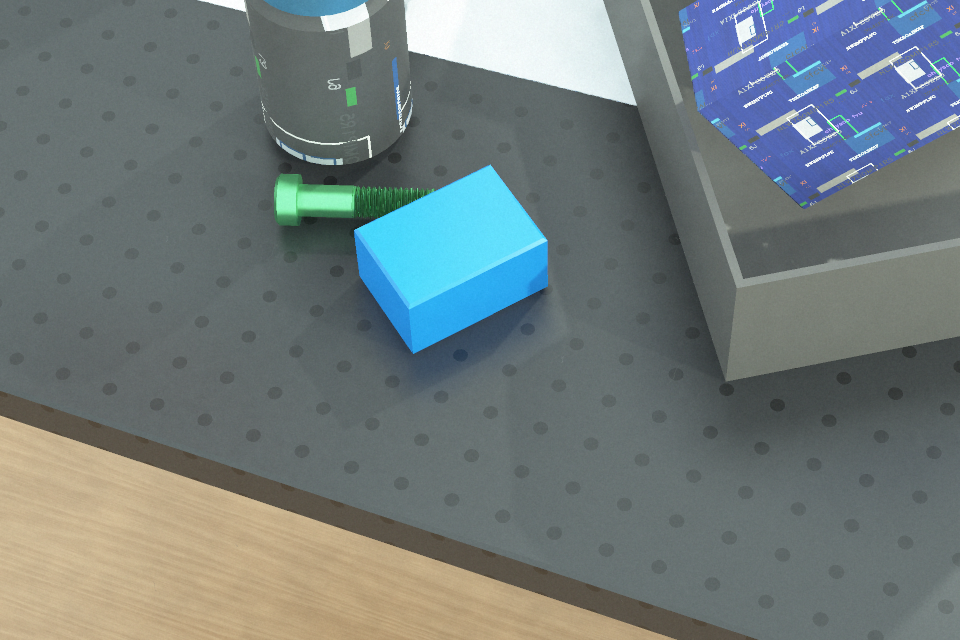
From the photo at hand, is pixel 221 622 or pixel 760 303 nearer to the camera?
pixel 760 303

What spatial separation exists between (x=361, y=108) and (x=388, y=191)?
0.137 feet

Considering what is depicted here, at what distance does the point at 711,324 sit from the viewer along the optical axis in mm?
1033

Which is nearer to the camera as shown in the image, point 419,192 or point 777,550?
point 777,550

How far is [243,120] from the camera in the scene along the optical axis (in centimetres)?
111.9

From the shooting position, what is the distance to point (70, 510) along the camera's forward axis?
1.879 meters

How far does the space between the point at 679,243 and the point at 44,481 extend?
96.2cm

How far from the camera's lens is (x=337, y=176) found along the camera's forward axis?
1.098m

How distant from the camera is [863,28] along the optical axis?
3.052 feet

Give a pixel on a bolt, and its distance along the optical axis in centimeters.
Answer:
[335, 200], 106.6 centimeters

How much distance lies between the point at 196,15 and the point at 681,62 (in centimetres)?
25.1

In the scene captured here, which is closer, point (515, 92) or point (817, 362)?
point (817, 362)

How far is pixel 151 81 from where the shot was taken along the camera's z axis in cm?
113.5

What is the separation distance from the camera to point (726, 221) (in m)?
1.072

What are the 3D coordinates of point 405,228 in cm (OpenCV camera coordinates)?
(-3.4, -4.2, 103.0)

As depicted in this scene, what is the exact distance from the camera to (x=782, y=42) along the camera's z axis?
3.110 ft

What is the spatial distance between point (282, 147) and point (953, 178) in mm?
326

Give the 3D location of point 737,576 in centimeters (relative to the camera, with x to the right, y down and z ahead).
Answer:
(11.1, 11.1, 97.0)
